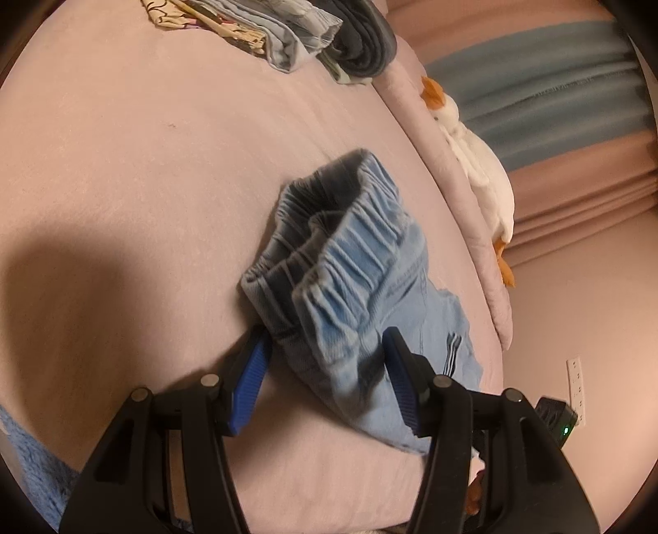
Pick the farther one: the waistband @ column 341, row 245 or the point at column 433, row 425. the waistband @ column 341, row 245
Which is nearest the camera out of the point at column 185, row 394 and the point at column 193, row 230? the point at column 185, row 394
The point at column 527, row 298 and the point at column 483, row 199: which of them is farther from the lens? the point at column 527, row 298
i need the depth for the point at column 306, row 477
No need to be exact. 11 cm
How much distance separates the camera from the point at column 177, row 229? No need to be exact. 9 cm
